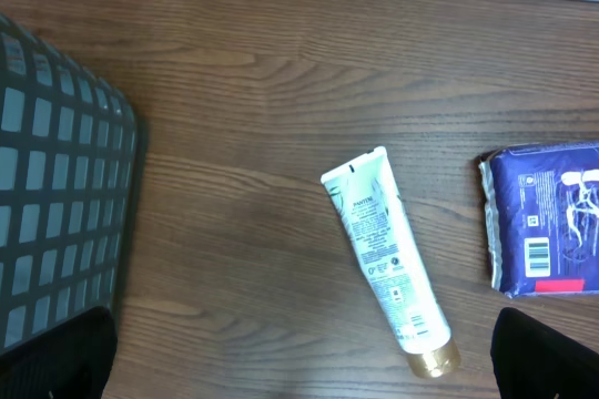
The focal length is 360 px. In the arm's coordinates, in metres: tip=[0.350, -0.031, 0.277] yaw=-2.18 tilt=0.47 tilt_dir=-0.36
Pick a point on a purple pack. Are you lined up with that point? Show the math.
Purple pack: at (568, 190)
Spot straight below the gripper: (330, 232)
Gap right in the image ≈ 0.195 m
Gap up in the image ≈ 0.044 m
Image right, in the arm's axes = (cos(yaw), sin(yaw)) = (cos(-2.18), sin(-2.18)) = (-0.572, -0.820)
Image up, in the arm's axes = (-sin(yaw), cos(yaw)) = (0.820, -0.572)
Move = gap right * image right + gap up * image up = 0.195 * (-0.572, -0.820) + 0.044 * (0.820, -0.572) = (-0.075, -0.185) m
Target = tip + move = (0.350, -0.031) + (-0.075, -0.185) = (0.275, -0.216) m
Distance to move = sqrt((-0.075)^2 + (-0.185)^2) = 0.200 m
Lined up (within 0.02 m)? 0.200 >= 0.02, so no
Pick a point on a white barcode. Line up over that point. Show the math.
White barcode: at (536, 244)
Spot straight below the gripper: (330, 232)
Gap right in the image ≈ 0.173 m
Gap up in the image ≈ -0.001 m
Image right, in the arm's axes = (cos(yaw), sin(yaw)) = (cos(-2.18), sin(-2.18)) = (-0.572, -0.820)
Image up, in the arm's axes = (-sin(yaw), cos(yaw)) = (0.820, -0.572)
Move = gap right * image right + gap up * image up = 0.173 * (-0.572, -0.820) + (-0.001) * (0.820, -0.572) = (-0.100, -0.141) m
Target = tip + move = (0.350, -0.031) + (-0.100, -0.141) = (0.250, -0.172) m
Distance to move = sqrt((-0.100)^2 + (-0.141)^2) = 0.173 m
Already lined up (within 0.02 m)? 0.173 >= 0.02, so no
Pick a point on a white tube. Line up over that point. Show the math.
White tube: at (358, 183)
Spot straight below the gripper: (330, 232)
Gap right in the image ≈ 0.027 m
Gap up in the image ≈ 0.051 m
Image right, in the arm's axes = (cos(yaw), sin(yaw)) = (cos(-2.18), sin(-2.18)) = (-0.572, -0.820)
Image up, in the arm's axes = (-sin(yaw), cos(yaw)) = (0.820, -0.572)
Move = gap right * image right + gap up * image up = 0.027 * (-0.572, -0.820) + 0.051 * (0.820, -0.572) = (0.026, -0.051) m
Target = tip + move = (0.350, -0.031) + (0.026, -0.051) = (0.376, -0.082) m
Distance to move = sqrt(0.026^2 + (-0.051)^2) = 0.057 m
Already lined up (within 0.02 m)? 0.057 >= 0.02, so no
